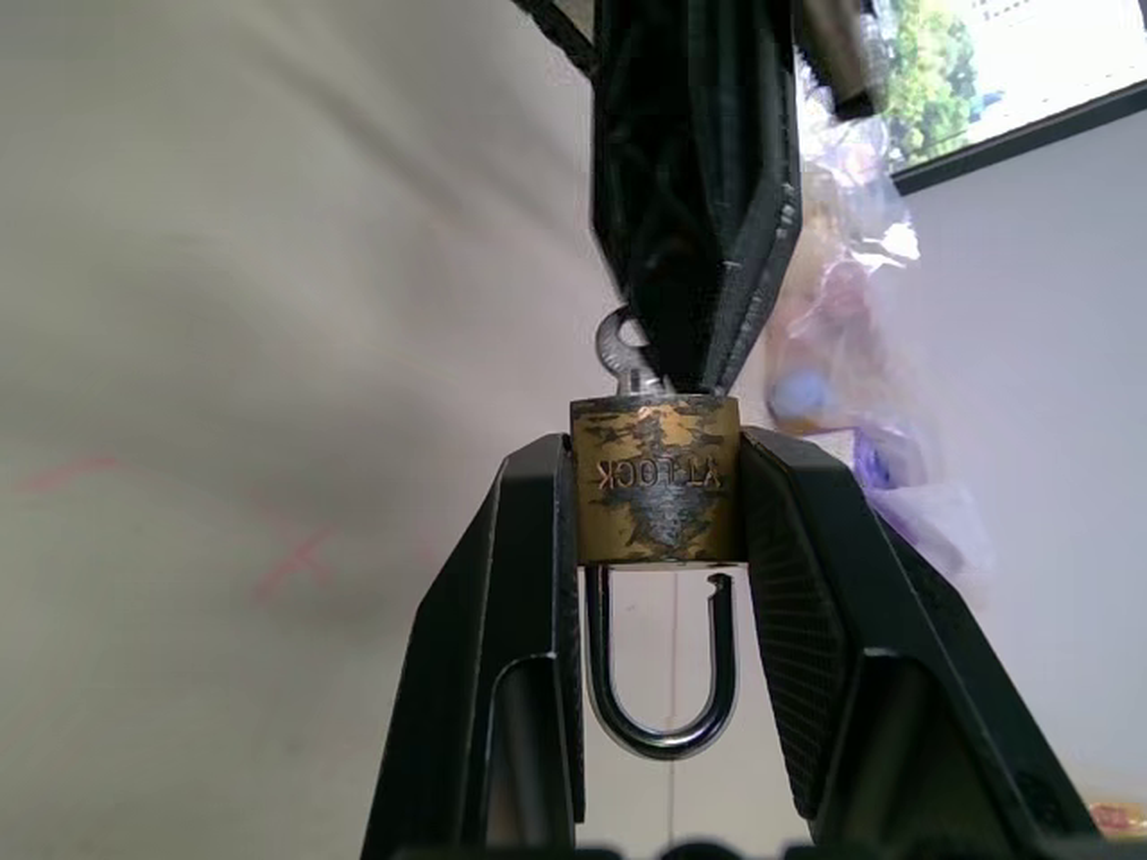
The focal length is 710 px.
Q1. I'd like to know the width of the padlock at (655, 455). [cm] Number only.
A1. 2.1

